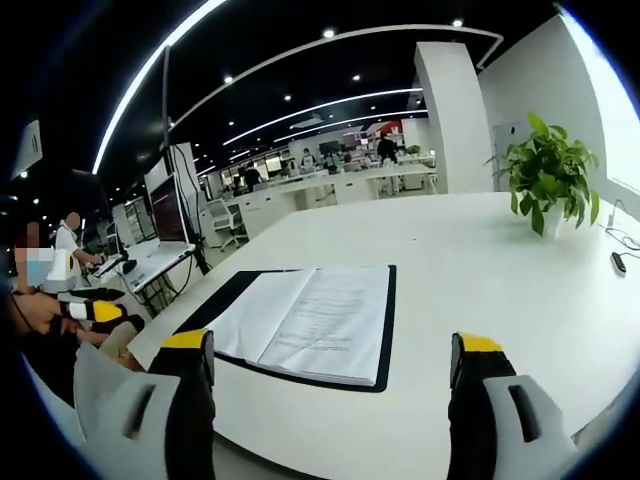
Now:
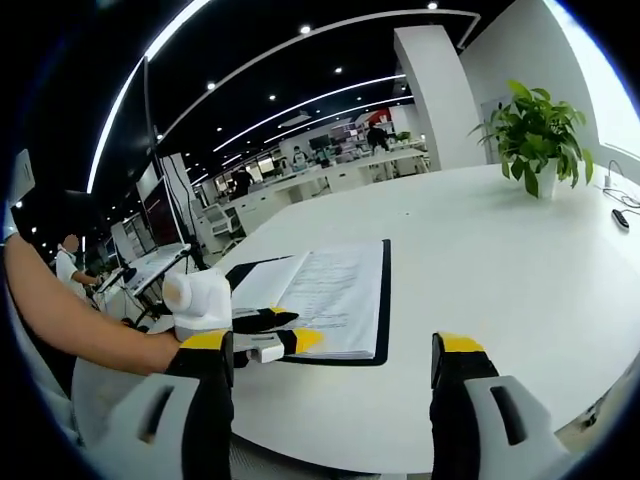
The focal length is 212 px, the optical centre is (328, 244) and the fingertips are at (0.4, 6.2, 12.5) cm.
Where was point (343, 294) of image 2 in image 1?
[349, 318]
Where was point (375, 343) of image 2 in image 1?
[376, 371]
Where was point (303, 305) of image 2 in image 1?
[308, 325]
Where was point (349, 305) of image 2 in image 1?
[354, 330]
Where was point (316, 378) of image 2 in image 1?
[319, 399]
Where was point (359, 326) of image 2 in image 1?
[362, 352]
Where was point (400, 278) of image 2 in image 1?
[403, 307]
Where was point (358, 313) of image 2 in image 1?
[362, 339]
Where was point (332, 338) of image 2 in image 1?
[335, 361]
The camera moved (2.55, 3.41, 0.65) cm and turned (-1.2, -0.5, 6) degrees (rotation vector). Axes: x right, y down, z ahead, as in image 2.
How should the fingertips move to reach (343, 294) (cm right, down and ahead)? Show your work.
Match in image 1: (349, 318)
Lens distortion: too large to triangulate
Estimated depth ≈ 33.8 cm
Right of the camera = (x - centre x) × depth / focal length = (343 - 328) × 33.8 / 212 = 2.4 cm
Down from the camera = (y - centre y) × depth / focal length = (294 - 244) × 33.8 / 212 = 8.0 cm
Offset = (right, down, depth) - fingertips = (2.4, 8.0, 33.8) - (0.4, 6.2, 12.5) = (2.0, 1.8, 21.3) cm
Would closing now pinch that exact spot? no
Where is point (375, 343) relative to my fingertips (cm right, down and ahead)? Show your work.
Match in image 1: (376, 371)
Lens distortion: too large to triangulate
Estimated depth ≈ 23.4 cm
Right of the camera ≈ 5.7 cm
Down from the camera ≈ 12.1 cm
Offset = (right, down, depth) - fingertips = (5.7, 12.1, 23.4) - (0.4, 6.2, 12.5) = (5.3, 5.9, 10.9) cm
Would closing now pinch that exact spot? no
